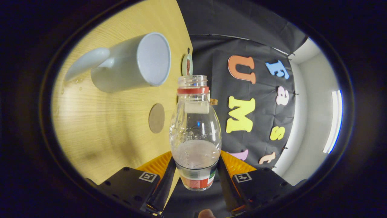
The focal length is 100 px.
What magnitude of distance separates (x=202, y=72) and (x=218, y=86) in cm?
20.0

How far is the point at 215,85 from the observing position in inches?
31.68

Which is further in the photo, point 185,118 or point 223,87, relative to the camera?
point 223,87

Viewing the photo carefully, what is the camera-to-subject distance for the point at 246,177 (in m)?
0.06

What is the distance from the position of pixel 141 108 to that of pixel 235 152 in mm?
942

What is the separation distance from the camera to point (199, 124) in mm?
95

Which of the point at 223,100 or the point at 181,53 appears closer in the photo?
the point at 181,53

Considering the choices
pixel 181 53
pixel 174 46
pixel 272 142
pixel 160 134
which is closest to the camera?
pixel 160 134

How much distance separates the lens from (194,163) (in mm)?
96

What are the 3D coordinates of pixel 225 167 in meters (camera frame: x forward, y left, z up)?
(0.093, -0.032, -0.070)

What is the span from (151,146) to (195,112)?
0.936 feet

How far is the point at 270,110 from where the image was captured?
84.7cm

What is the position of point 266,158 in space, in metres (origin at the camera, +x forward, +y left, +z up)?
(0.896, -0.903, -0.671)

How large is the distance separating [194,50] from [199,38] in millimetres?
209

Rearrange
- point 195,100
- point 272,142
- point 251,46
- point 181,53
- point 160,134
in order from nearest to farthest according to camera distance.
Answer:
1. point 195,100
2. point 160,134
3. point 181,53
4. point 251,46
5. point 272,142

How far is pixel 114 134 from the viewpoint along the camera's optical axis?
0.511 ft

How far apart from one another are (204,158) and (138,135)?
22.9 centimetres

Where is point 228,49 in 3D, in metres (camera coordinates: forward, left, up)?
(0.772, -0.330, 0.743)

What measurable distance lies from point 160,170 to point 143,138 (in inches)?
8.63

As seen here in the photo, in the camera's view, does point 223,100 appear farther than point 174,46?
Yes

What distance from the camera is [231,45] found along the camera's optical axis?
762 millimetres

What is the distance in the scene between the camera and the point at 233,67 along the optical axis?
2.605ft

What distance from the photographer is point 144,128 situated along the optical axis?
275 millimetres
